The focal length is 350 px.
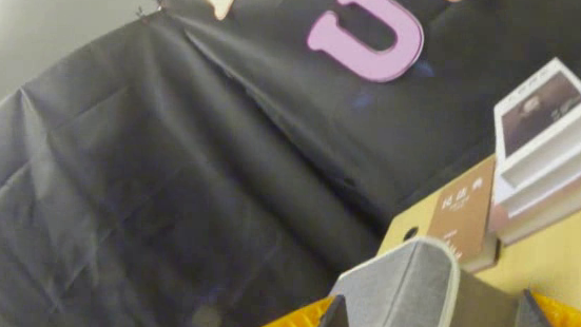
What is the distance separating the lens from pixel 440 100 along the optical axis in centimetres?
84.6

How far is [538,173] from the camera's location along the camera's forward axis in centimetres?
36.2

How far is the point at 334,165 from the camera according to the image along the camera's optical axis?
1138mm

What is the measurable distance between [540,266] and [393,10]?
29.15 inches

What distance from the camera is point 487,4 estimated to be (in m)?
0.606

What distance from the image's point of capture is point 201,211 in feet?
3.403

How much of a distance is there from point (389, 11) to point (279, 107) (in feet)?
1.693

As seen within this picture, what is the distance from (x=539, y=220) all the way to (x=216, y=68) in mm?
1191

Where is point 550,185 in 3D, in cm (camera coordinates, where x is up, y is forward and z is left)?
(-3.4, 35.7, -33.4)

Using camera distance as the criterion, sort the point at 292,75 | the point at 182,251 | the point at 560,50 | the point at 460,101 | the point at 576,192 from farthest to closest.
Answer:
the point at 292,75, the point at 182,251, the point at 460,101, the point at 560,50, the point at 576,192

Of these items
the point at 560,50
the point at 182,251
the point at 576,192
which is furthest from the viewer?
the point at 182,251

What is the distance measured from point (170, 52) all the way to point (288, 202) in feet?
2.697

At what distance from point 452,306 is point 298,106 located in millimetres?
955

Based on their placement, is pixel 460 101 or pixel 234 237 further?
pixel 234 237

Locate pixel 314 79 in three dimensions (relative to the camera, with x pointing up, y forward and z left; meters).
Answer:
(0.297, 1.062, -0.063)

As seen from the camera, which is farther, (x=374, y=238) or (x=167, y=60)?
(x=167, y=60)

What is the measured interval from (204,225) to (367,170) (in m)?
0.561

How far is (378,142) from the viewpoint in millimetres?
1059

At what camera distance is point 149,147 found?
108.5cm

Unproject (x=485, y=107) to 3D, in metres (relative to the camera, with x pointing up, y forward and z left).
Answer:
(0.173, 0.774, -0.490)

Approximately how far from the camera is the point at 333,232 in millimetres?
1089

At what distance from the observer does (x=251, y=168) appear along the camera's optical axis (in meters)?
1.162

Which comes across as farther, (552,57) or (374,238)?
(374,238)
